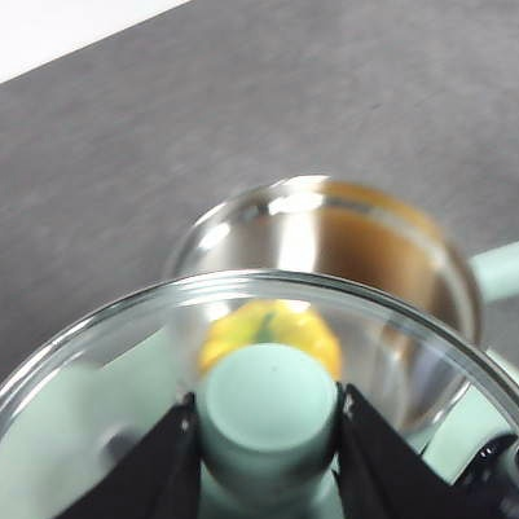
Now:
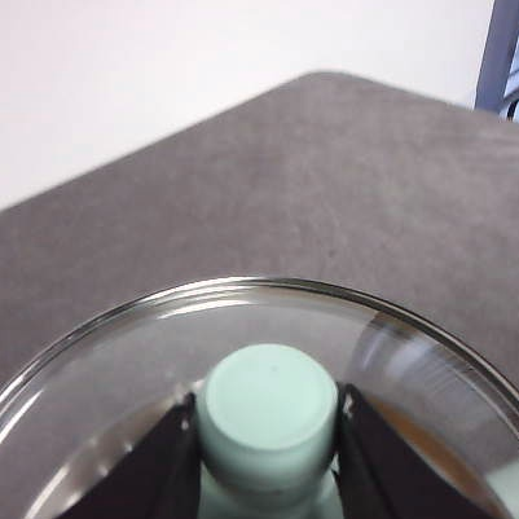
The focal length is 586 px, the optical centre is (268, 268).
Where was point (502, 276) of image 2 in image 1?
out of view
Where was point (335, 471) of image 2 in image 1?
moved
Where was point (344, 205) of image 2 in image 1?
[392, 61]
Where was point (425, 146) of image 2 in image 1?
[475, 9]
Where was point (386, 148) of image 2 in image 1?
[438, 8]
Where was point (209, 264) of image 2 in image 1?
[269, 107]
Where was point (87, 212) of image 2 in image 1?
[164, 52]
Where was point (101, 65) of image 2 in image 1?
out of view
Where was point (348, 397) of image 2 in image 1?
on the gripper
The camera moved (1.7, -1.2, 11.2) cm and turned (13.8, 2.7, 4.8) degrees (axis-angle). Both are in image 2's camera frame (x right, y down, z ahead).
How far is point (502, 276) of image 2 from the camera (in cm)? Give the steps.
Match in image 1: out of view, so can't triangulate
Estimated depth ≈ 50.7 cm
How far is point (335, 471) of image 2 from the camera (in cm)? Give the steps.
Match in image 1: it moved, so can't triangulate
Estimated depth ≈ 12.3 cm
